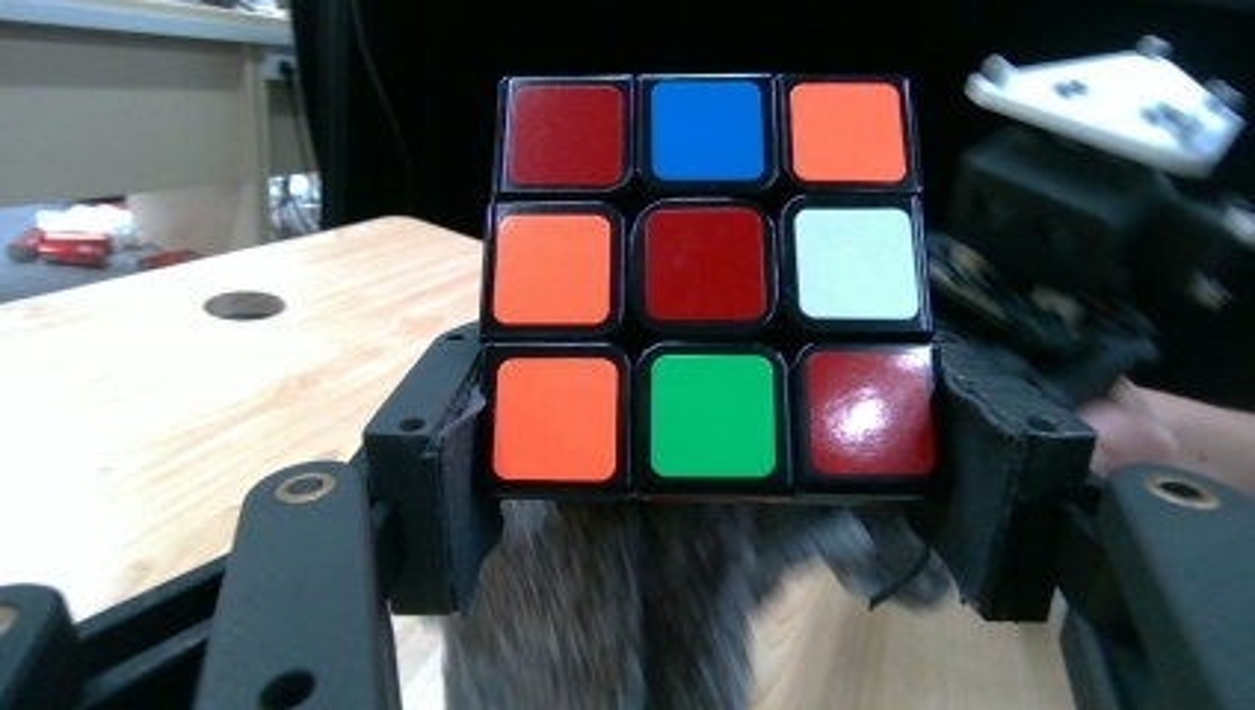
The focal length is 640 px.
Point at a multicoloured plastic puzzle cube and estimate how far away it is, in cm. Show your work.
Pixel: (708, 318)
Edge pixels: (483, 286), (924, 286)
Apparent size = 924 - 483 = 441 px
True size: about 6.2 cm
Depth = focal length * true size / apparent size = 640 * 6.2 / 441 = 9.0 cm
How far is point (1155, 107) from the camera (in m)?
0.149
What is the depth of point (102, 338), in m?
0.367
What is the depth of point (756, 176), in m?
0.092
